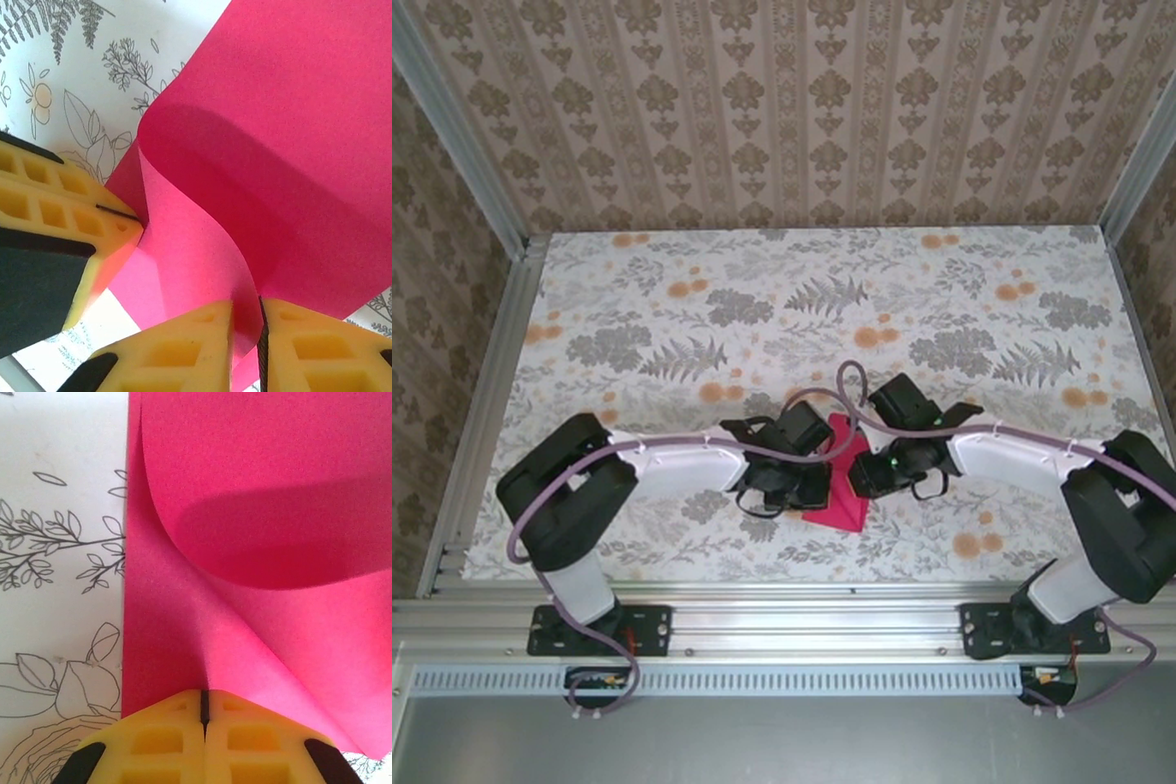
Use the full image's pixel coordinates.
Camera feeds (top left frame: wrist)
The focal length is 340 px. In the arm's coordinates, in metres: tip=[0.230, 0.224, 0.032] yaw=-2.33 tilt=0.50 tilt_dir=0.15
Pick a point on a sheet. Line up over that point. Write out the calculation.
Sheet: at (377, 110)
Where the gripper would land: (247, 313)
Error right in the image ≈ 0.032 m
Error up in the image ≈ 0.056 m
Image right, in the arm's axes = (cos(yaw), sin(yaw)) = (cos(-2.33), sin(-2.33)) = (-0.688, -0.725)
Image up, in the arm's axes = (-sin(yaw), cos(yaw)) = (0.725, -0.688)
Move = error right · image right + error up · image up = 0.032 · (-0.688, -0.725) + 0.056 · (0.725, -0.688) = (0.019, -0.062) m
New position = tip + move = (0.230, 0.224) + (0.019, -0.062) = (0.249, 0.162) m
Distance to move = √(0.019² + (-0.062)²) = 0.065 m
Lined up already (within 0.02 m)? 0.065 ≥ 0.02, so no
